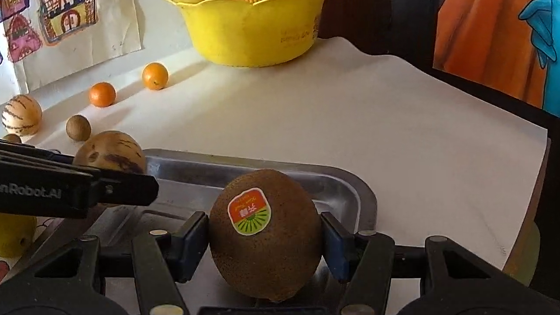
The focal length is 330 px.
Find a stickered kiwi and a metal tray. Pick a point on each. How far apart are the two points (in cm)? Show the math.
Stickered kiwi: at (266, 239), depth ≈ 11.5 cm
Metal tray: at (342, 189), depth ≈ 19.8 cm
Offset in the image plane ≈ 4.9 cm
Depth offset = 19.8 - 11.5 = 8.3 cm
Total distance = √(offset in the image plane² + depth offset²) = √(4.9² + 8.3²) = 9.6 cm
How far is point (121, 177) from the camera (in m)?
0.148
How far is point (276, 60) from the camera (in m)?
0.384
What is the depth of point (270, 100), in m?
0.336
